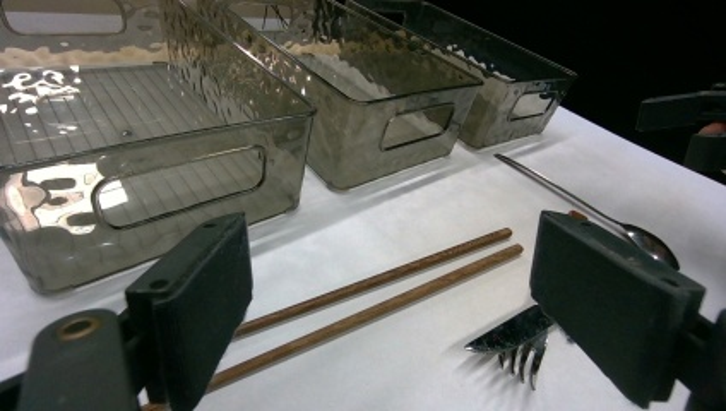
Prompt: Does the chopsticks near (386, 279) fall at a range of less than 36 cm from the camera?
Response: yep

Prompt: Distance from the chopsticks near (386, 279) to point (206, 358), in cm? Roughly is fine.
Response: 16 cm

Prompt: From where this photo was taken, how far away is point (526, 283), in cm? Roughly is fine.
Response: 26 cm

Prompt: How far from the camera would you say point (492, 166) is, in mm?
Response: 374 mm

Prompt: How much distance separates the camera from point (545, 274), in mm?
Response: 93 mm

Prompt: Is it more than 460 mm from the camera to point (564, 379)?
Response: nope

